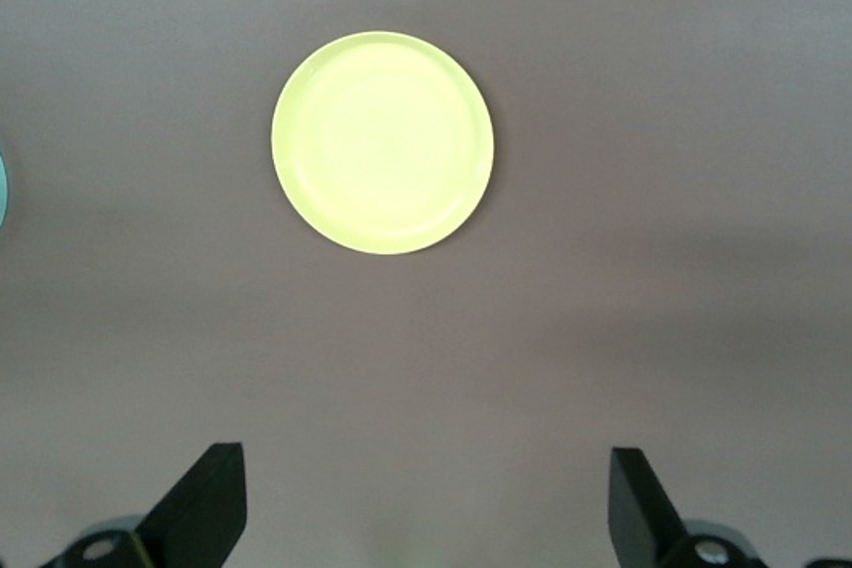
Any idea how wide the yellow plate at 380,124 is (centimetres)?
18.6 cm.

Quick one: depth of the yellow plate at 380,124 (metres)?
0.527 m.

